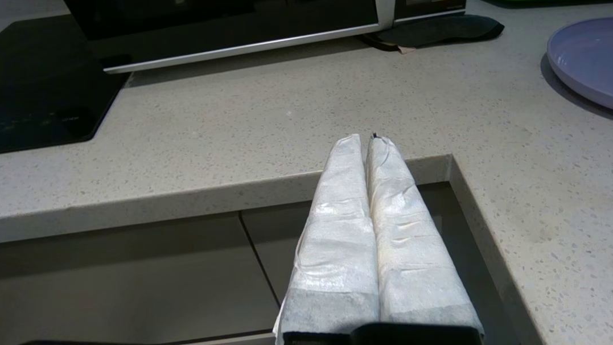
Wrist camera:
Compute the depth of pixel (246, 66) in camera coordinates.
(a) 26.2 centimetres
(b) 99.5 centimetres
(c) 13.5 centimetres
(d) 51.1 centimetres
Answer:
d
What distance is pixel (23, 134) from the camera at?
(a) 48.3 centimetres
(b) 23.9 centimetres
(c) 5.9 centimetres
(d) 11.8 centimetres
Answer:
a
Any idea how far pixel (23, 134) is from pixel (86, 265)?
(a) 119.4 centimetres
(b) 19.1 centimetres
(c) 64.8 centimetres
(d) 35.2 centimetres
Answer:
b
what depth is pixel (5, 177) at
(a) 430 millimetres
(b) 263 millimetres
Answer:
a
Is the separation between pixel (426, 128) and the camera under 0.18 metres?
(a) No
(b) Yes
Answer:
a
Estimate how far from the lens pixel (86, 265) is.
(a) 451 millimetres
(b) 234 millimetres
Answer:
a
